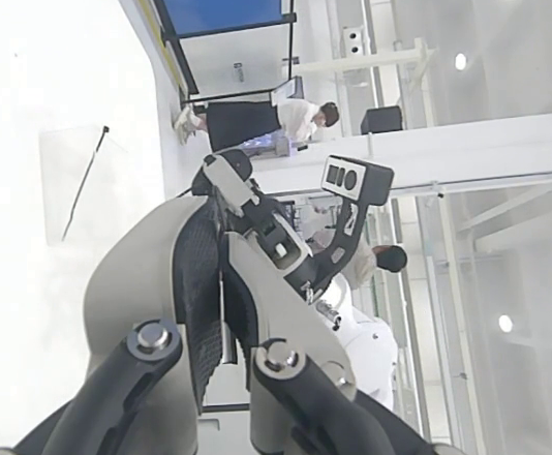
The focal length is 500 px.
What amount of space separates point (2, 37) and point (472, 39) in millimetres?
4160

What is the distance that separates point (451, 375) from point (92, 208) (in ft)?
15.549

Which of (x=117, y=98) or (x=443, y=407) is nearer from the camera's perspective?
(x=117, y=98)

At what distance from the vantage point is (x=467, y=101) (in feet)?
13.155

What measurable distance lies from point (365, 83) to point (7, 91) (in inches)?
168.49

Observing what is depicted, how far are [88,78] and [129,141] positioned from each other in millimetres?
125

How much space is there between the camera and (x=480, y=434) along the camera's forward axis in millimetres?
4208

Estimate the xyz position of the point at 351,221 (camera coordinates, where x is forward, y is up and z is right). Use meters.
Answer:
(0.435, 0.005, 0.066)

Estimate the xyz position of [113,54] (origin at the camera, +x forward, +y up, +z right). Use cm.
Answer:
(55.5, 21.0, -19.6)

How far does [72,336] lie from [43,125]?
179mm

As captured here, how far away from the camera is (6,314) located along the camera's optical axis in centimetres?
29.5

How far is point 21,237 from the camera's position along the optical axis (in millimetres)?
321

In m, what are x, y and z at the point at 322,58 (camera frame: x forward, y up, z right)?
(4.327, 1.502, 0.402)

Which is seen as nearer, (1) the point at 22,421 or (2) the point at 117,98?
(1) the point at 22,421

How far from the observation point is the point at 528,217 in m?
3.613

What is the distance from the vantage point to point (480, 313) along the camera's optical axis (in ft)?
13.927

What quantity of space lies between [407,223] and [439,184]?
7.246 feet

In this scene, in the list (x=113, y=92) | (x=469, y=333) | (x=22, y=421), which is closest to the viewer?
(x=22, y=421)

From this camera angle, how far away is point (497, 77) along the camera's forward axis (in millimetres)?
3641

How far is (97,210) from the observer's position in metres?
0.463

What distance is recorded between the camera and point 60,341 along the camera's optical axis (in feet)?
1.200

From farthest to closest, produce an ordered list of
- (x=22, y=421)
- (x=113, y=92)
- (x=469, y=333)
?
(x=469, y=333) > (x=113, y=92) > (x=22, y=421)

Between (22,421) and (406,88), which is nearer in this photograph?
(22,421)
